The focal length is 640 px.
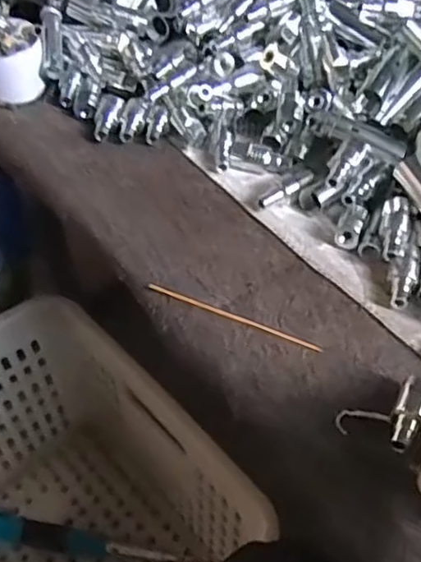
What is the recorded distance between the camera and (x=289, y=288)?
0.464 m

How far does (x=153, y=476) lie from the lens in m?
0.928

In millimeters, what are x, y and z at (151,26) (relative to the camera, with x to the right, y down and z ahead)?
(-56, -243, 628)

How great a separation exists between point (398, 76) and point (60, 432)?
722 mm

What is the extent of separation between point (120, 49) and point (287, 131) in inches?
7.16

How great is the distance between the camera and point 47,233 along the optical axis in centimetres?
87.6

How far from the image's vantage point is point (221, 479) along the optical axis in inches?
27.21

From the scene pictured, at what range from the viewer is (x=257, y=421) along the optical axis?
1.329 feet

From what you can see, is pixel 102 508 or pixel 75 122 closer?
pixel 75 122

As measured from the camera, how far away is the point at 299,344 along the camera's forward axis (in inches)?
16.97

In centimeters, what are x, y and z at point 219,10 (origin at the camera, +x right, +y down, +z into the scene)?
(0.9, -24.4, 59.0)

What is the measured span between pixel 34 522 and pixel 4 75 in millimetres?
635

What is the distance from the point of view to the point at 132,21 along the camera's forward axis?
2.030 feet

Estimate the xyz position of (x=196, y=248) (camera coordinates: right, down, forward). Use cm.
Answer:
(-1.1, -2.5, 49.2)

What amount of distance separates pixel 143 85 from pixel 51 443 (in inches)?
24.10

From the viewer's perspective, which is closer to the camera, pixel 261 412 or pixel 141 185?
pixel 261 412

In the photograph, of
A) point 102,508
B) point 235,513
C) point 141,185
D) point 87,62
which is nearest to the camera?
point 141,185

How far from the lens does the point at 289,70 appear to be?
1.874 feet

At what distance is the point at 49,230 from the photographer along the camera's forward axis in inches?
34.47

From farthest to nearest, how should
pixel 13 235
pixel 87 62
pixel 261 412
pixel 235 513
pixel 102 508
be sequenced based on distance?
pixel 102 508
pixel 13 235
pixel 235 513
pixel 87 62
pixel 261 412

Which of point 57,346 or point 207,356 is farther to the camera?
point 57,346

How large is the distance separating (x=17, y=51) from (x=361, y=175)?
0.322 meters

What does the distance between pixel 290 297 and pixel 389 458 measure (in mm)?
141
